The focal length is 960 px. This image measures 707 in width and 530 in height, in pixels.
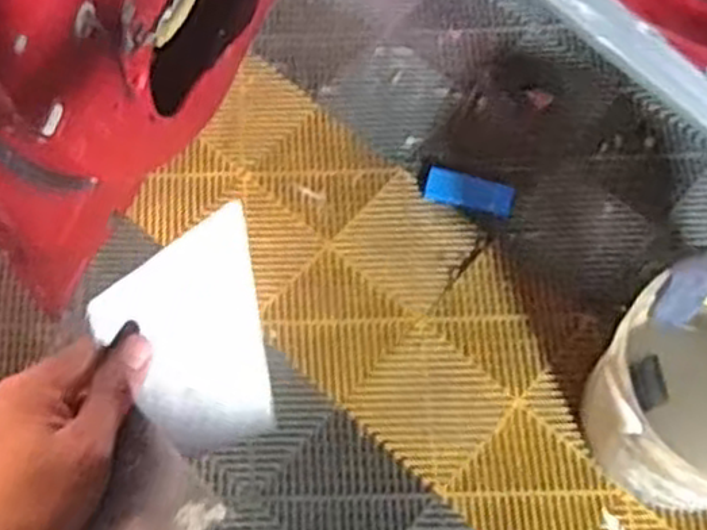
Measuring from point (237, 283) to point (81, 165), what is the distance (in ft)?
1.598

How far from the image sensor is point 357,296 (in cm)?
156.5

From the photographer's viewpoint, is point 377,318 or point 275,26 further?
point 275,26

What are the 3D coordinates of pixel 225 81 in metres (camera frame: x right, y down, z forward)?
(-0.170, -0.237, 1.222)

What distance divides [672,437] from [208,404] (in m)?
1.161

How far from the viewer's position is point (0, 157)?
0.905 meters

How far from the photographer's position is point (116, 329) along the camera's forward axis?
18.68 inches

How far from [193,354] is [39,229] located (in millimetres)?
621

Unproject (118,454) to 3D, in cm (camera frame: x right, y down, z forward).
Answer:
(-11.6, 9.2, 46.2)

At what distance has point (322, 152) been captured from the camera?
5.492ft

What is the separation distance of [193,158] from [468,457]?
65.4 cm

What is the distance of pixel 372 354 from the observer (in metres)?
1.532

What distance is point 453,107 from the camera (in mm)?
1713

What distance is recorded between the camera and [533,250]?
1.602 metres

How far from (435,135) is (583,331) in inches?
16.29

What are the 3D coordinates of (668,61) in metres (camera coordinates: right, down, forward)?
(0.442, -0.295, 1.440)

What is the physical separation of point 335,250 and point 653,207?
20.22 inches

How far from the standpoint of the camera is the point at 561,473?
1.489 meters

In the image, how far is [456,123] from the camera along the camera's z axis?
170.3cm
